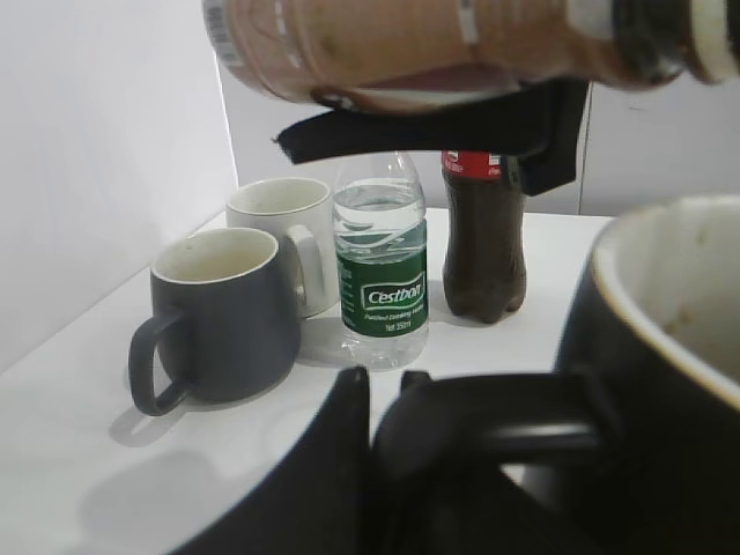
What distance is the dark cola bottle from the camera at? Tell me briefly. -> The dark cola bottle sits 0.392 m from the camera.
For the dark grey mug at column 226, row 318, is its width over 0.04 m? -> Yes
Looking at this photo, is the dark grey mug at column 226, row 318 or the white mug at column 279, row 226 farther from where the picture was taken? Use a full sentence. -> Of the dark grey mug at column 226, row 318 and the white mug at column 279, row 226, the one sitting further away is the white mug.
